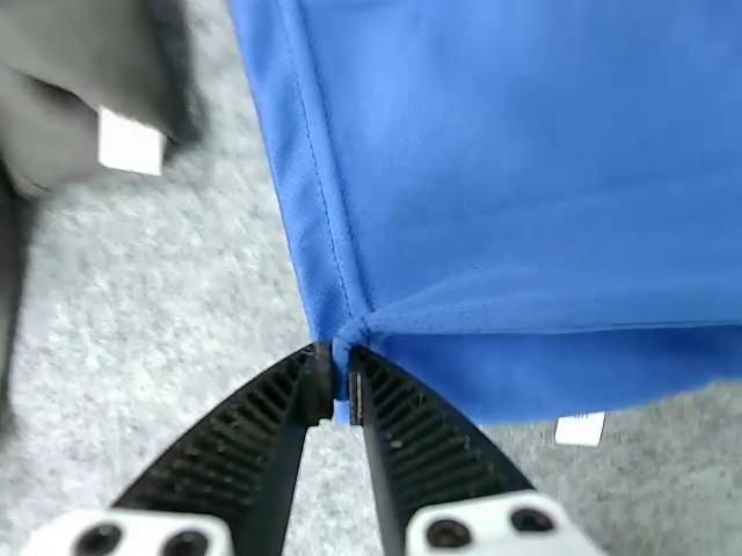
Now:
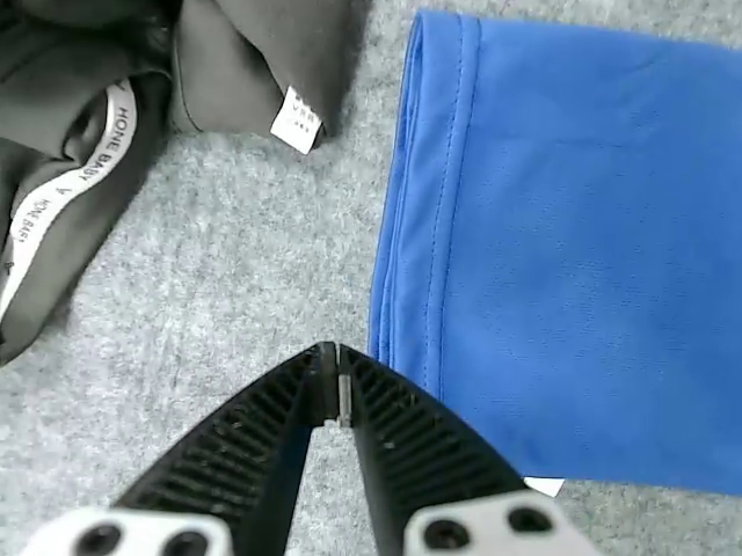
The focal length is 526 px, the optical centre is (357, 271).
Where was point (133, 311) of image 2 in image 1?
[72, 394]
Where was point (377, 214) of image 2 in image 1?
[276, 208]
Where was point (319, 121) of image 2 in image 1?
[158, 131]
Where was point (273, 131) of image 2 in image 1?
[102, 161]
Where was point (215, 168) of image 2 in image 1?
[91, 221]
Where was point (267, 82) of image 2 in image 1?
[82, 114]
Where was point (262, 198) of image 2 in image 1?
[151, 234]
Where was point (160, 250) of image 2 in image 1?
[73, 325]
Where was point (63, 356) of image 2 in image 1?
[26, 461]
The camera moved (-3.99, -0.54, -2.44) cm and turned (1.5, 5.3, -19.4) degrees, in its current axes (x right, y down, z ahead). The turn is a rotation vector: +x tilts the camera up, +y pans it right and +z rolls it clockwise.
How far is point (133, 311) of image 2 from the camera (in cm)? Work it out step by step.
Match in image 1: (72, 394)
Lens distortion: small
Without the rotation = (72, 394) rotated by (-1.5, -5.3, 19.4) degrees = (-24, 299)
Parallax in x = -24 − 133 = -157 px
Pixels from centre = -24 − 357 = -381 px
Depth = (focal length × move right − pixels from centre × move ahead) ÷ parallax = (526 × (-3.99) − (-381) × (-2.44)) ÷ (-157) = (-2098.74 − 929.64) ÷ (-157) = -3028.38 ÷ (-157) = 19.3 cm
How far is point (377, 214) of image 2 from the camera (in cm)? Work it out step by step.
Match in image 1: (276, 208)
Lens distortion: small
Without the rotation = (276, 208) rotated by (-1.5, -5.3, 19.4) degrees = (250, 189)
Parallax in x = 250 − 377 = -127 px
Pixels from centre = 250 − 357 = -107 px
Depth = (focal length × move right − pixels from centre × move ahead) ÷ parallax = (526 × (-3.99) − (-107) × (-2.44)) ÷ (-127) = (-2098.74 − 261.08) ÷ (-127) = -2359.82 ÷ (-127) = 18.6 cm
